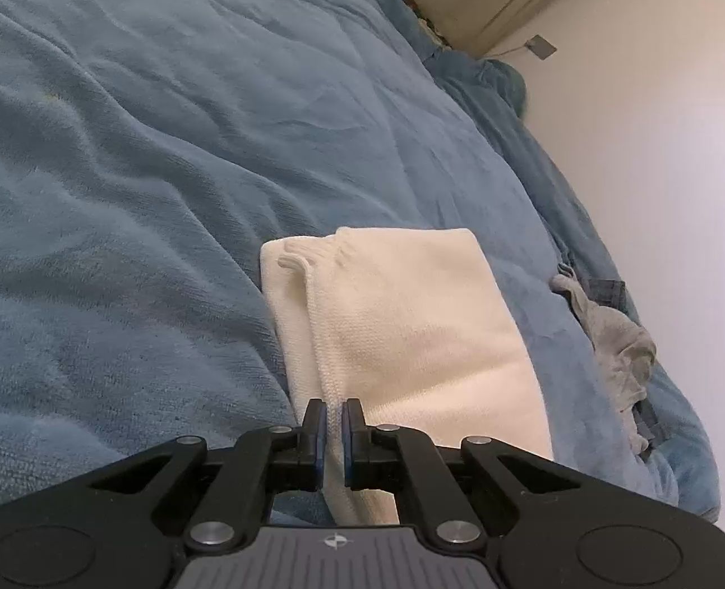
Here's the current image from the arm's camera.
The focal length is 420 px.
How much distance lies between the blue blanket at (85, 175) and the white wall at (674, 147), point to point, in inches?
57.2 inches

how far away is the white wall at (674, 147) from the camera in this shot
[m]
0.981 meters

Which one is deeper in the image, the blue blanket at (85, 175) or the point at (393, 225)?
the point at (393, 225)

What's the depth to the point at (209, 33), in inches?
12.3 inches

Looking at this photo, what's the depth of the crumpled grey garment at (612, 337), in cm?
53.8 centimeters

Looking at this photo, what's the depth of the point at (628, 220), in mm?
1066 millimeters

